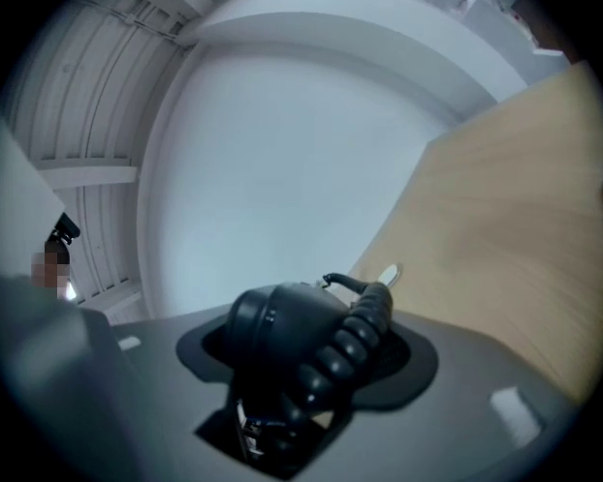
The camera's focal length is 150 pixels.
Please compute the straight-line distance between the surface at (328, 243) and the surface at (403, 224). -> The distance is about 34.8 centimetres.
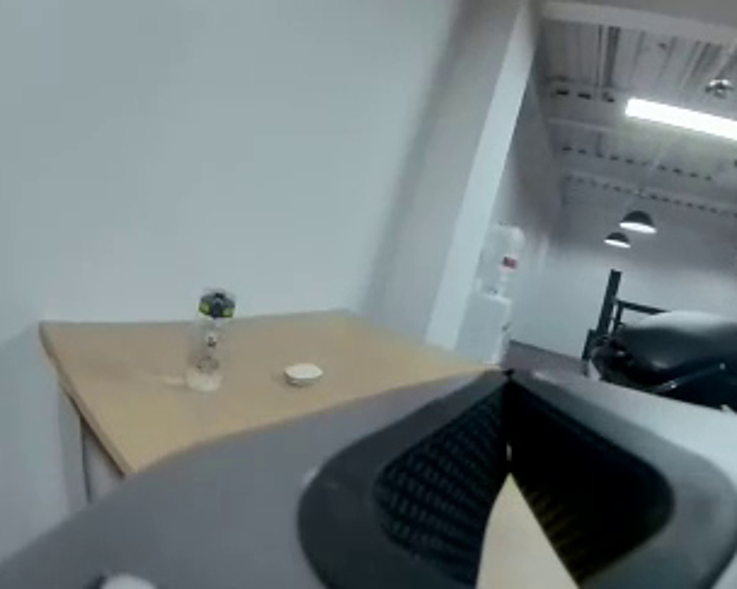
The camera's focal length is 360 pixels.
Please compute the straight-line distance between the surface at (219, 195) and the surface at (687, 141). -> The distance is about 389.9 centimetres.
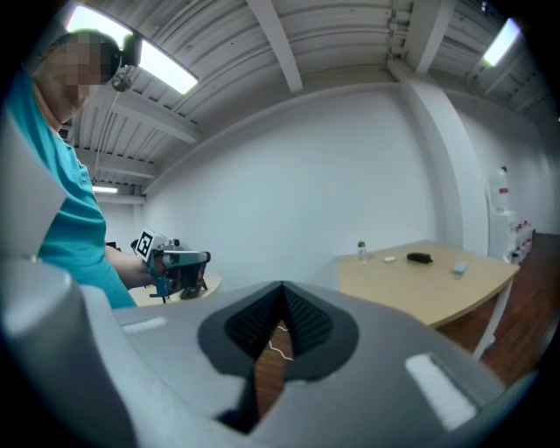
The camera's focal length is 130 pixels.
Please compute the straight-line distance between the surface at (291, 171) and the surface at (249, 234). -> The distance is about 84.1 centimetres.
